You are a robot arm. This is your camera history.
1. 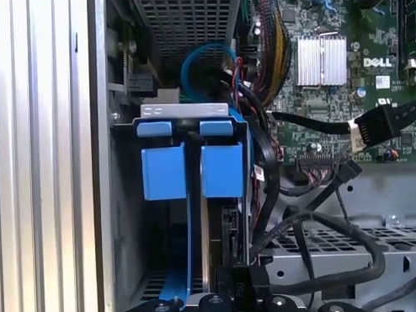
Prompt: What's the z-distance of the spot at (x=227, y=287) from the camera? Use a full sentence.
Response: Measured from the camera, the spot at (x=227, y=287) is 13.8 cm away.

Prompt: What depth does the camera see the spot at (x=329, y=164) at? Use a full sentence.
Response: In camera coordinates, the spot at (x=329, y=164) has a depth of 29.9 cm.

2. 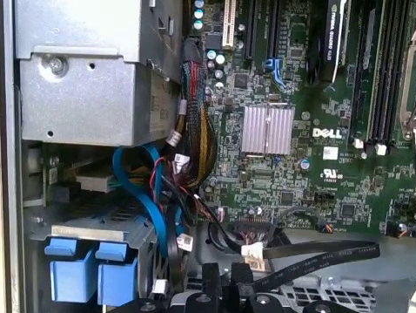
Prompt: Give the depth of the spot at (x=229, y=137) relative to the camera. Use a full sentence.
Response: By my estimate, the spot at (x=229, y=137) is 32.1 cm from the camera.

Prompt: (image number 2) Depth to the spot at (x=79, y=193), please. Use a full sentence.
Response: The distance between the lens and the spot at (x=79, y=193) is 22.7 cm.

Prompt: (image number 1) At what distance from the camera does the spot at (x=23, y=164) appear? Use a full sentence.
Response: Relative to the camera, the spot at (x=23, y=164) sits at a depth of 32.2 cm.

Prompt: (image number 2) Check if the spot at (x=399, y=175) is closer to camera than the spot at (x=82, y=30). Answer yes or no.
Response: no

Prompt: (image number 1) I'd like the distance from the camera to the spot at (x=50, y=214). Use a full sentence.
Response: The z-distance from the camera to the spot at (x=50, y=214) is 32.1 cm.

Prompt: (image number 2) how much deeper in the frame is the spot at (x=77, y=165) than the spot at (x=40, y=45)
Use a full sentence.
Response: The depth offset of the spot at (x=77, y=165) relative to the spot at (x=40, y=45) is 5.8 cm.

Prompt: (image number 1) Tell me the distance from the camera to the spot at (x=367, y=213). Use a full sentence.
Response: The range from the camera to the spot at (x=367, y=213) is 31.6 cm.

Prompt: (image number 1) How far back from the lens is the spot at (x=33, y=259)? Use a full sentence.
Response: The photo places the spot at (x=33, y=259) at a depth of 32.0 cm.

